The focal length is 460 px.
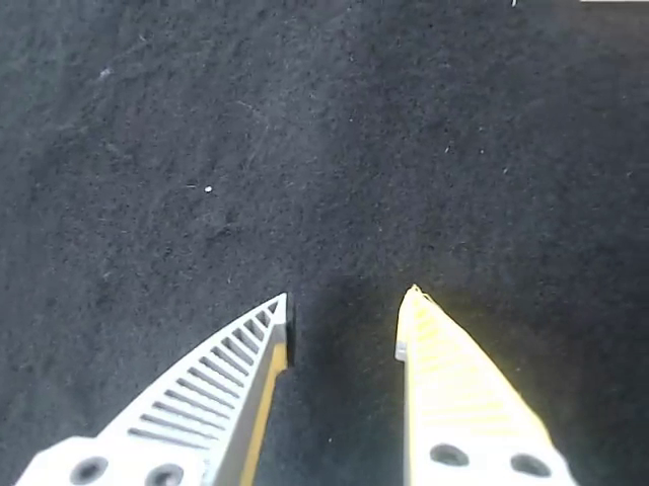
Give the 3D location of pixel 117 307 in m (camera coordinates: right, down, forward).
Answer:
(-0.068, 0.024, 0.160)

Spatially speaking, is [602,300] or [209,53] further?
[209,53]

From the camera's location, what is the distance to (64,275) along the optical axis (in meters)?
0.166

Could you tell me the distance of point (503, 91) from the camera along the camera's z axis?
0.140 meters

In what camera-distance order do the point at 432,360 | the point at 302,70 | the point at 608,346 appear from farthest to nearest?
the point at 302,70, the point at 608,346, the point at 432,360

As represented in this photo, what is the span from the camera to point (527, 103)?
13.8 cm

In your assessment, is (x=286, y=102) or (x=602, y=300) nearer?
(x=602, y=300)

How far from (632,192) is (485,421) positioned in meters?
0.089

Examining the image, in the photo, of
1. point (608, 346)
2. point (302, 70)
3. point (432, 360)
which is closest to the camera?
point (432, 360)

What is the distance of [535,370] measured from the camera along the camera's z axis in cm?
13.0

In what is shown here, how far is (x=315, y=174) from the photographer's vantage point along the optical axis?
0.150 metres

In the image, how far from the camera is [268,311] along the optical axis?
0.124 metres

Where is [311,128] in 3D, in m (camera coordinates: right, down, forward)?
(-0.001, -0.036, 0.152)

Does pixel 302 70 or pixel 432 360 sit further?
pixel 302 70

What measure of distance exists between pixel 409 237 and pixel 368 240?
0.012 meters

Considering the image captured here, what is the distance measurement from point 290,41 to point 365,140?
0.145 feet

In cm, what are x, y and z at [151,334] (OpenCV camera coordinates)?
(-5.5, 3.3, 15.6)

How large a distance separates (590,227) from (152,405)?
12.2 centimetres

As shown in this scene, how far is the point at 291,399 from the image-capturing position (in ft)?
0.469

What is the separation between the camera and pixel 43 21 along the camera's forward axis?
18.1cm

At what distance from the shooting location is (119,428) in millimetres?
84

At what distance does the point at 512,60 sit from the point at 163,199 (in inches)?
4.78

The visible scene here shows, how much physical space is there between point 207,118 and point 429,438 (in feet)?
0.411
